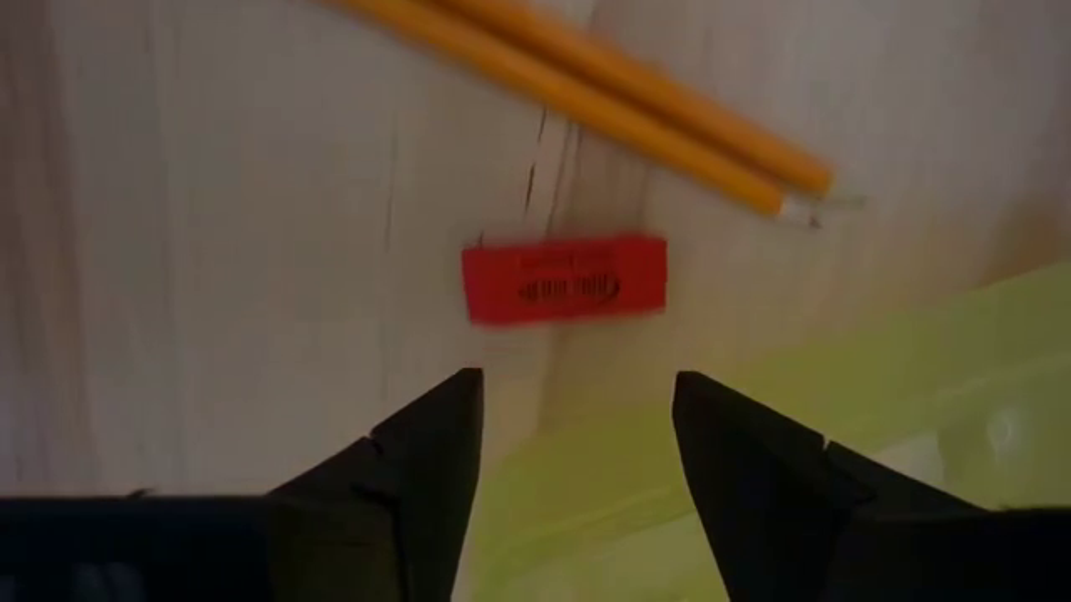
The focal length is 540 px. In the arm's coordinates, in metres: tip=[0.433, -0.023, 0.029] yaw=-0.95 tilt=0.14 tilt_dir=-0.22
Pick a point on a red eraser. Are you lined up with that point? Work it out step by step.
Red eraser: pixel (568, 278)
Spot straight below the gripper: (559, 333)
Gap right in the image ≈ 0.001 m
Gap up in the image ≈ 0.018 m
Image right, in the arm's axes = (cos(yaw), sin(yaw)) = (cos(-0.95), sin(-0.95)) = (0.582, -0.813)
Image up, in the arm's axes = (-sin(yaw), cos(yaw)) = (0.813, 0.582)
Move = gap right * image right + gap up * image up = 0.001 * (0.582, -0.813) + 0.018 * (0.813, 0.582) = (0.015, 0.010) m
Goal = tip + move = (0.433, -0.023) + (0.015, 0.010) = (0.448, -0.013) m
Length of the move = sqrt(0.015^2 + 0.010^2) = 0.018 m
Lined up (within 0.02 m)? 0.018 < 0.02, so yes
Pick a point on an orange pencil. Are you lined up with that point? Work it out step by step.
Orange pencil: pixel (628, 107)
Spot straight below the gripper: (559, 333)
Gap right in the image ≈ 0.015 m
Gap up in the image ≈ 0.059 m
Image right, in the arm's axes = (cos(yaw), sin(yaw)) = (cos(-0.95), sin(-0.95)) = (0.582, -0.813)
Image up, in the arm's axes = (-sin(yaw), cos(yaw)) = (0.813, 0.582)
Move = gap right * image right + gap up * image up = 0.015 * (0.582, -0.813) + 0.059 * (0.813, 0.582) = (0.057, 0.022) m
Goal = tip + move = (0.433, -0.023) + (0.057, 0.022) = (0.490, -0.001) m
Length of the move = sqrt(0.057^2 + 0.022^2) = 0.061 m
Lined up (within 0.02 m)? 0.061 >= 0.02, so no
